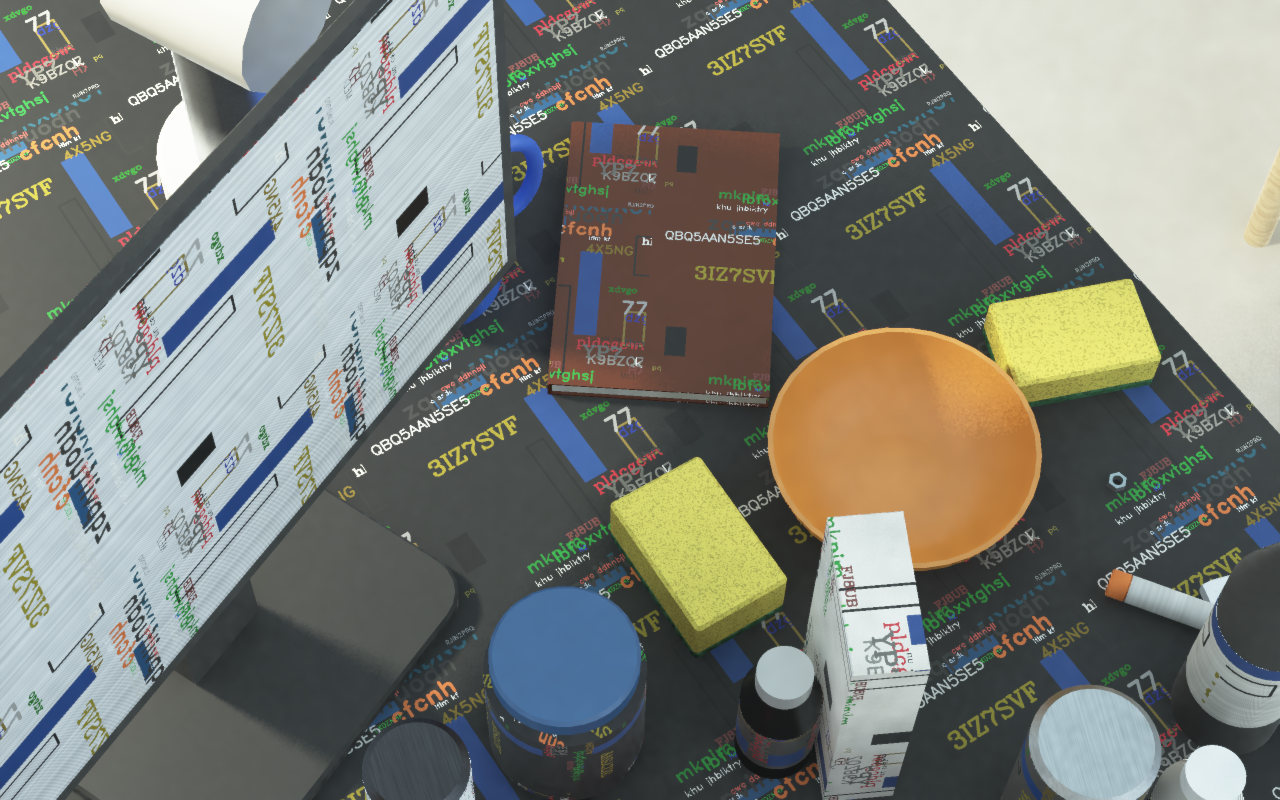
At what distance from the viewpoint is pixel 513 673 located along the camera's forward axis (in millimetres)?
1240

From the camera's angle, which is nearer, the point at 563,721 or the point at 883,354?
the point at 563,721

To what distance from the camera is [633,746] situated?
129.7 cm

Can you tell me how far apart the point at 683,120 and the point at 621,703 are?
454mm

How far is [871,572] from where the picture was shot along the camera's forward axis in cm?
119.6

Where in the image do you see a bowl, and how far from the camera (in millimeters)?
[907, 441], 1426 millimeters

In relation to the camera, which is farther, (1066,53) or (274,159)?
(1066,53)

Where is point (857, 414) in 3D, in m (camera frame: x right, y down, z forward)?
(0.128, 0.009, 1.430)

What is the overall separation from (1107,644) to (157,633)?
1.725 ft

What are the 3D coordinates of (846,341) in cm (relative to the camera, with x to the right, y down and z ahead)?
(12.0, -3.4, 140.9)

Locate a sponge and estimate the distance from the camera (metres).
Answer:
[697,557], 1.347 metres

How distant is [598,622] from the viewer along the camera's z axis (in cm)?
125.5

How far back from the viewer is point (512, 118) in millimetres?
1542

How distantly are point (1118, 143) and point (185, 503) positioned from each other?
167.0 centimetres

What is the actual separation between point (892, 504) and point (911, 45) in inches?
13.30

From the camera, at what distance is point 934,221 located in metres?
1.51

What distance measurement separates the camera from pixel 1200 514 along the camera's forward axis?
1410 millimetres

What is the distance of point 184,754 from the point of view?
1316 millimetres

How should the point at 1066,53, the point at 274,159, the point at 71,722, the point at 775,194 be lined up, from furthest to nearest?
the point at 1066,53 > the point at 775,194 > the point at 71,722 > the point at 274,159
